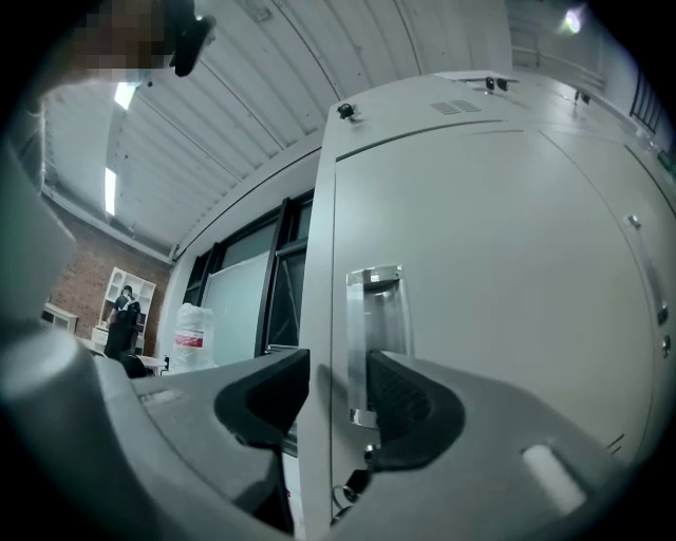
the handle near column 377, row 317 depth (from camera):
11.6 cm
the spot at column 283, row 238 range from camera:
147.0 cm
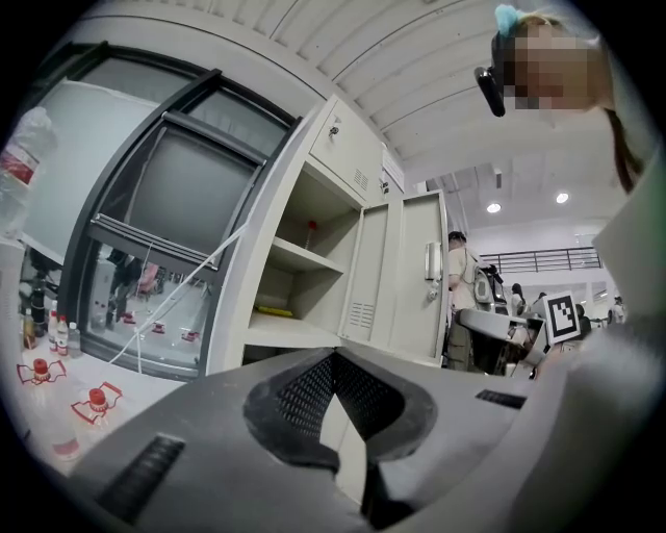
the spot at column 352, row 287 depth (from camera):
45.9 cm
the spot at column 231, row 159 range from camera:
90.9 cm
